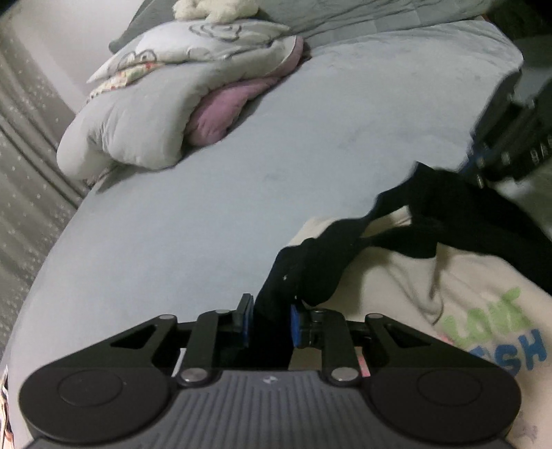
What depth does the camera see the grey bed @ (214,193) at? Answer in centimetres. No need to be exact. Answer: Around 35 cm
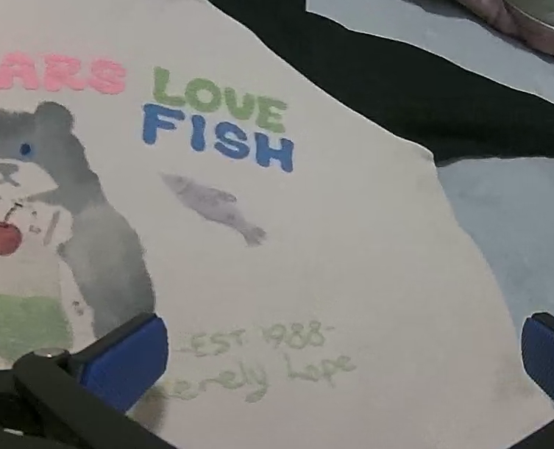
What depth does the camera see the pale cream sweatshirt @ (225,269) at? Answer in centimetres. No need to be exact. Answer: Around 22 cm
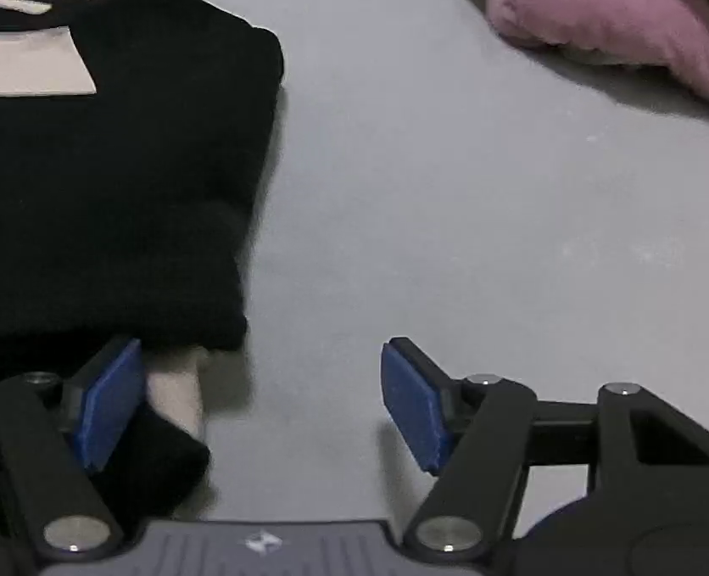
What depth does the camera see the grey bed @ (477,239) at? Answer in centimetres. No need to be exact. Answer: Around 25 cm
